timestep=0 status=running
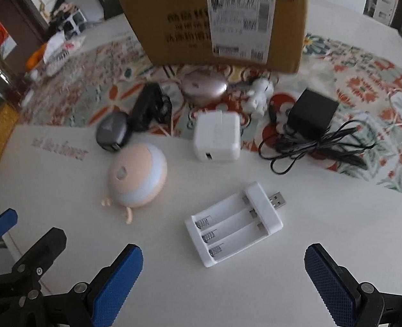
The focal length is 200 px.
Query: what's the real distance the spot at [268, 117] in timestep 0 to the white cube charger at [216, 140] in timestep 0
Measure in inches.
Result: Straight line: 2.9 in.
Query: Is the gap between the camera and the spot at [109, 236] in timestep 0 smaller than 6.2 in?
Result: no
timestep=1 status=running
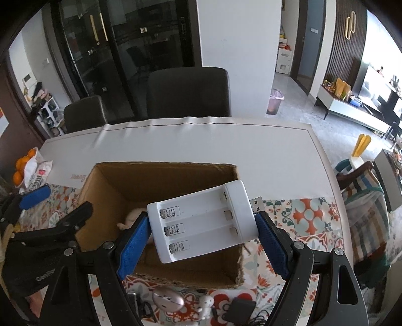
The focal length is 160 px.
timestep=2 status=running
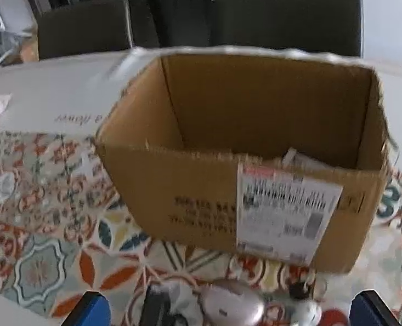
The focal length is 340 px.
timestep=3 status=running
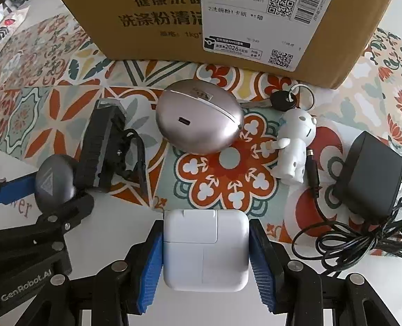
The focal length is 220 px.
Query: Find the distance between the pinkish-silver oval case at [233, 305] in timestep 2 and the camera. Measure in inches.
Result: 11.1 in.
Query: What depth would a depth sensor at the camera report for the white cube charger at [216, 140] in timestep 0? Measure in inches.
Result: The depth is 7.1 in.
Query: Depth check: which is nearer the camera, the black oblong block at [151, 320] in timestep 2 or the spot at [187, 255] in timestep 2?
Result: The nearer one is the black oblong block at [151, 320] in timestep 2.
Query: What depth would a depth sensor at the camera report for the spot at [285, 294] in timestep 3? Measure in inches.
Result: 2.4 in.
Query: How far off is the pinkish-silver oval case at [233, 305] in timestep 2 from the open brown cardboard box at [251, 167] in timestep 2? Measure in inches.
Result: Just about 5.3 in.
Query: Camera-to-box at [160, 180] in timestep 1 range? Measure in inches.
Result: It's roughly 9.1 in from the lens.
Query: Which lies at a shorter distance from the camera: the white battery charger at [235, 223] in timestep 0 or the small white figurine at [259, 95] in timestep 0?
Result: The white battery charger is in front.
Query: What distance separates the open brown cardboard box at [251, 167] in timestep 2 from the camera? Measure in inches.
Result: 9.1 in.
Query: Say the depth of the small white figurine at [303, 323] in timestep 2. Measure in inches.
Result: Approximately 10.3 in.
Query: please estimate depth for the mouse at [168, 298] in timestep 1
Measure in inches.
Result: It's 8.0 in away.
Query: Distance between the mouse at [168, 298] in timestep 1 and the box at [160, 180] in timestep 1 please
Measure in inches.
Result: Roughly 8.4 in.
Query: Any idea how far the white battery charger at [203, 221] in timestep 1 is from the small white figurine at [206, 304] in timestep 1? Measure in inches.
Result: That's roughly 8.4 in.
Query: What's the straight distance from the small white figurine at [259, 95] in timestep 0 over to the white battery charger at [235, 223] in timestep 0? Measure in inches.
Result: ~5.4 in
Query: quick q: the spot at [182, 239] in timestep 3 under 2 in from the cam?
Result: no
